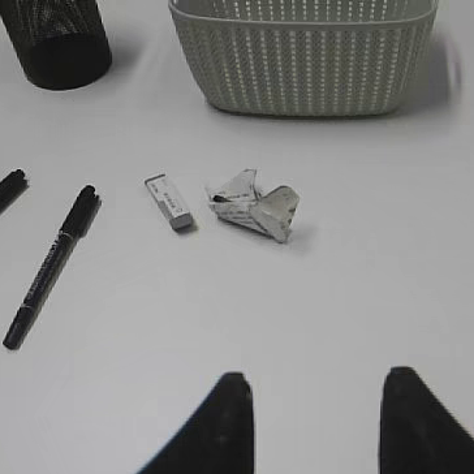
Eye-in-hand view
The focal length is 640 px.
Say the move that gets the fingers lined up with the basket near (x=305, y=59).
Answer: Left 0.4 cm, up 3.1 cm.
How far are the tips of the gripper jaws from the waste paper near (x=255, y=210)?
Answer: About 33.3 cm.
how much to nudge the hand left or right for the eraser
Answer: Left 10.2 cm.
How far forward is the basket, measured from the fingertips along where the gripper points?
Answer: About 40.9 cm.
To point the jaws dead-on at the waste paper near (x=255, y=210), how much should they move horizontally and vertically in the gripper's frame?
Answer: Left 3.9 cm, down 6.0 cm.
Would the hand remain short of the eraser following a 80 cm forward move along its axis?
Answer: No.
